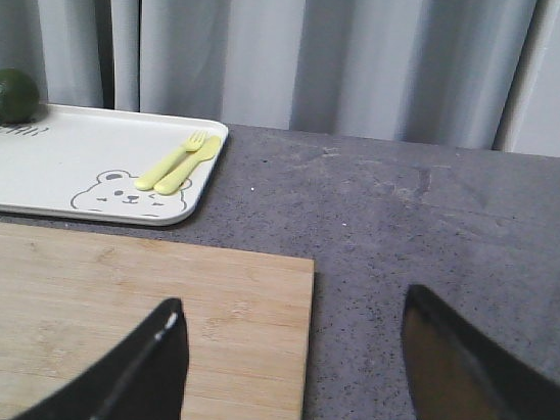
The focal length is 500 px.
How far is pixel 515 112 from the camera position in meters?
0.705

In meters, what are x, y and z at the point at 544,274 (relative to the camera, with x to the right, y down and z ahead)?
(0.245, 0.059, 0.468)

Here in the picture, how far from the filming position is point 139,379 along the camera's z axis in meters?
0.082

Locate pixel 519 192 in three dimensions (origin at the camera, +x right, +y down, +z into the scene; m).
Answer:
(0.291, -0.021, 0.611)

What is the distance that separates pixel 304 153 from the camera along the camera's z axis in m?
0.665

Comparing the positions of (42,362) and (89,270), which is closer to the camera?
(42,362)

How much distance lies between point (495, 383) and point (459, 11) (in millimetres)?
697

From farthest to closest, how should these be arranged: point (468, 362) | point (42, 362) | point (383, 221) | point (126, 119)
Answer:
point (126, 119)
point (383, 221)
point (42, 362)
point (468, 362)

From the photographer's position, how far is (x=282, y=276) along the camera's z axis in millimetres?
412

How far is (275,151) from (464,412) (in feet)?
1.956

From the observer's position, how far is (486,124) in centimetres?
72.7

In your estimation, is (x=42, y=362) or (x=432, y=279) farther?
(x=432, y=279)

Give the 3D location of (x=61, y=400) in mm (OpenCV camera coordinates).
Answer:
(-32, 28, 76)

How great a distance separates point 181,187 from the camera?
551 mm

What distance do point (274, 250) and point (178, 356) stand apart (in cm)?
37.0

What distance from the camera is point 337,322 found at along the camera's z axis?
39.4 centimetres

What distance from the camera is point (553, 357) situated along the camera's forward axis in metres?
0.379

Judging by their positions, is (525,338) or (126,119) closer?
(525,338)

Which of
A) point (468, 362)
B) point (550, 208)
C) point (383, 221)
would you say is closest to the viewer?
point (468, 362)

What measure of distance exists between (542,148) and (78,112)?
0.652m

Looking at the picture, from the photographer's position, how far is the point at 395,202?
1.861 ft

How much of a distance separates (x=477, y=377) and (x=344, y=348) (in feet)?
0.998

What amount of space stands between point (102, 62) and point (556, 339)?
667mm
